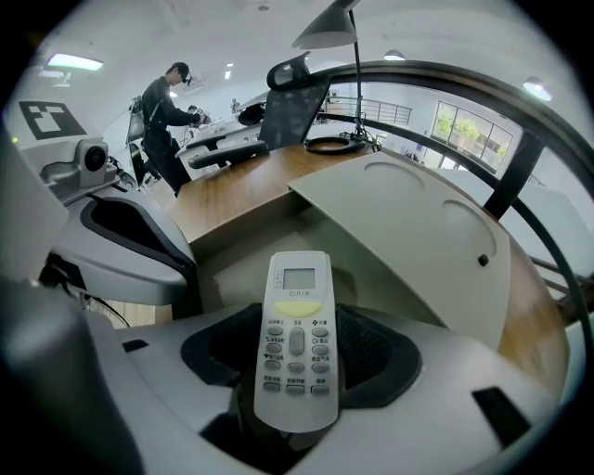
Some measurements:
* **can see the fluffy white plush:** N
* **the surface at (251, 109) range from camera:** 85cm
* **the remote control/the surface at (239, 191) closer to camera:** the remote control
